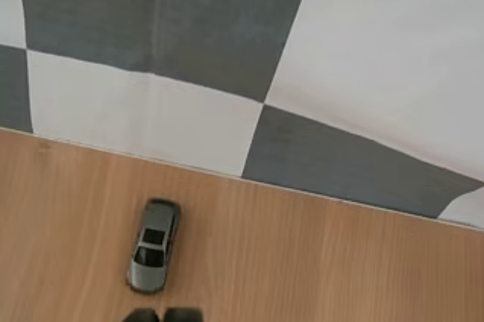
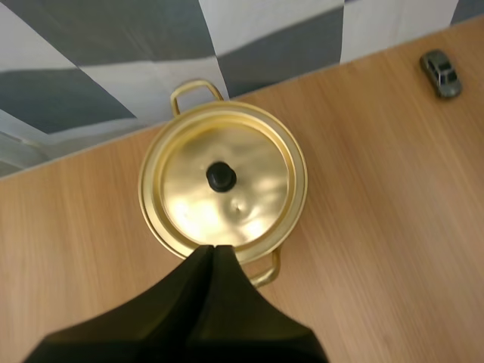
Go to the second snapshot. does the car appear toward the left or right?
right
